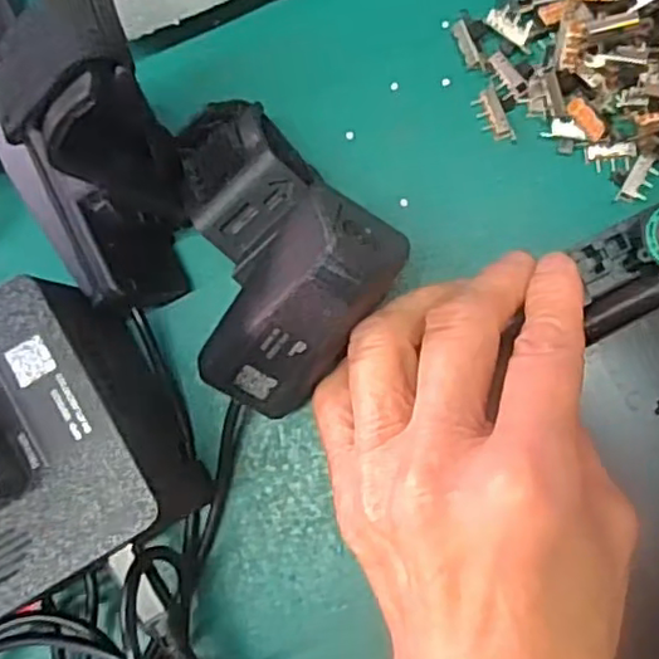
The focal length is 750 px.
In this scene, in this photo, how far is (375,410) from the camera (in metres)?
0.202

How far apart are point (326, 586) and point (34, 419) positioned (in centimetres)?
9.9

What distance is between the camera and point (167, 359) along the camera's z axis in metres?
0.248

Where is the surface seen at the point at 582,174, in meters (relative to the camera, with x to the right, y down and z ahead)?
(0.086, -0.052, 0.241)

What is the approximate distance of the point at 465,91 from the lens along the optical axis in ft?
0.818

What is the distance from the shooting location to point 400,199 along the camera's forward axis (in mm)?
249

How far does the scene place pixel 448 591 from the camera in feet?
0.603

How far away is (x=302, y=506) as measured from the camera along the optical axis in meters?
0.242

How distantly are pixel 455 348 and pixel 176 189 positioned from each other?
10.0 cm

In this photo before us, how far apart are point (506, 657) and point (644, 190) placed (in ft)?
0.493

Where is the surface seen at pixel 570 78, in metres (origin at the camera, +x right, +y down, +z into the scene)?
(0.080, -0.083, 0.235)

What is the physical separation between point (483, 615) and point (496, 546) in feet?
0.068

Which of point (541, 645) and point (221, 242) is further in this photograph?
point (221, 242)

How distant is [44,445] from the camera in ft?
0.673

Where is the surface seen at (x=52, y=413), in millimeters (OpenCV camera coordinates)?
(-69, 21, 206)

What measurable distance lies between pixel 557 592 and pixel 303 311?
0.095m

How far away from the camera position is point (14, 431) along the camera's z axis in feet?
0.673

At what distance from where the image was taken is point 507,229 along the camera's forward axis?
24.4 cm

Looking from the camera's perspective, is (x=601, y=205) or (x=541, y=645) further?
(x=601, y=205)

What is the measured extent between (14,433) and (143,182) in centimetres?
7.7
